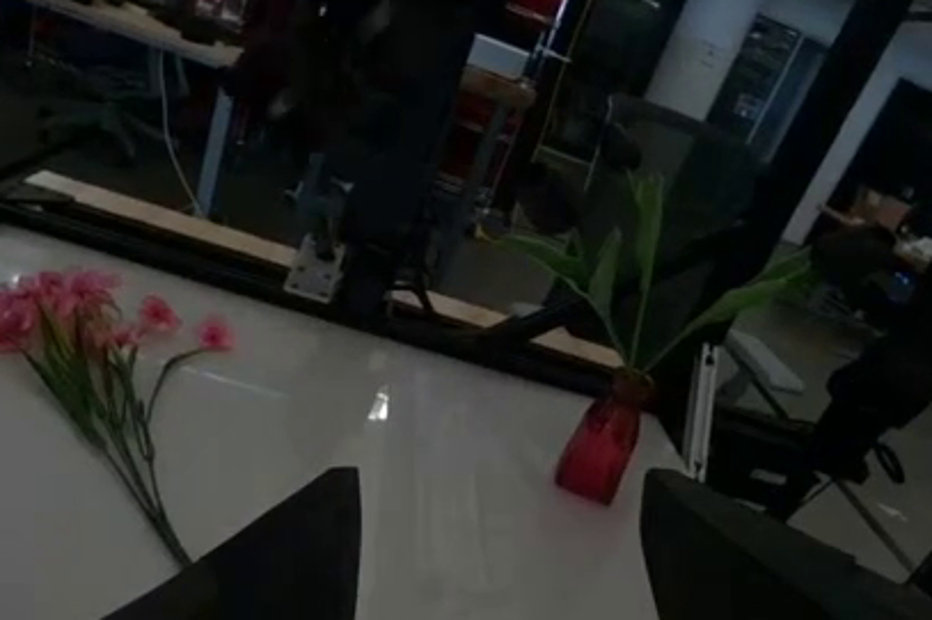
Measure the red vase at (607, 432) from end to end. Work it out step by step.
Real span ≈ 11.6 cm
Edges: (579, 495), (636, 370)
Span in pixels = sqrt((636 - 579)^2 + (495 - 370)^2) = 137 px
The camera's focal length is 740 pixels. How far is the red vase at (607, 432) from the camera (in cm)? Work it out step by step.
Distance = focal length * real span / span in pixels = 740 * 11.6 / 137 = 62.7 cm
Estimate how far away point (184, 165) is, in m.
3.252
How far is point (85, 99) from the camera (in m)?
3.550
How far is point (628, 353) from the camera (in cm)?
60.2
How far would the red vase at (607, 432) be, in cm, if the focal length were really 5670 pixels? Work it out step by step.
Distance = focal length * real span / span in pixels = 5670 * 11.6 / 137 = 480.1 cm
